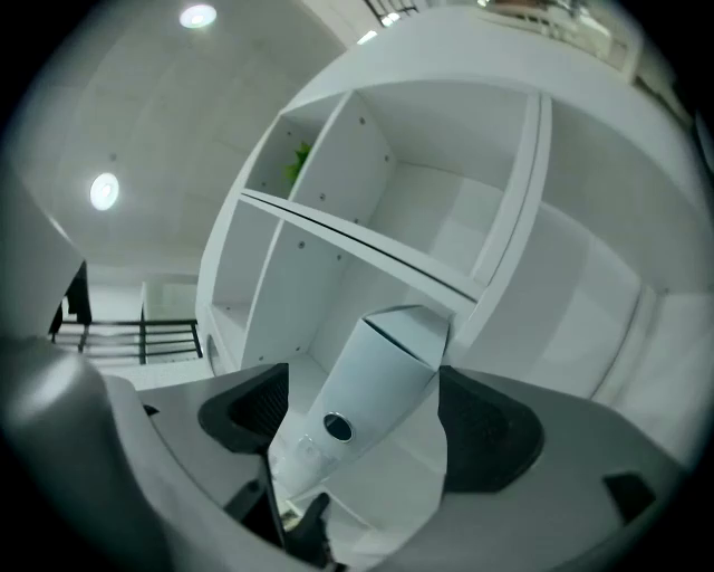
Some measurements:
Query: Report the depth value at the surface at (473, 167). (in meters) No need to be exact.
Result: Roughly 0.27 meters.
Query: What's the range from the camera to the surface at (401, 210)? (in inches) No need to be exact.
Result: 16 inches from the camera.
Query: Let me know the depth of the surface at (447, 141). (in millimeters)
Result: I'd say 246 millimeters.
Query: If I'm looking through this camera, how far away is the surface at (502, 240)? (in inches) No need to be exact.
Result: The surface at (502, 240) sits about 5 inches away.
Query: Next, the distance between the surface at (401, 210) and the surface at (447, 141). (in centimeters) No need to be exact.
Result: It comes to 19 centimeters.
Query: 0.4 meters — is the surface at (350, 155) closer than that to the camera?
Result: Yes
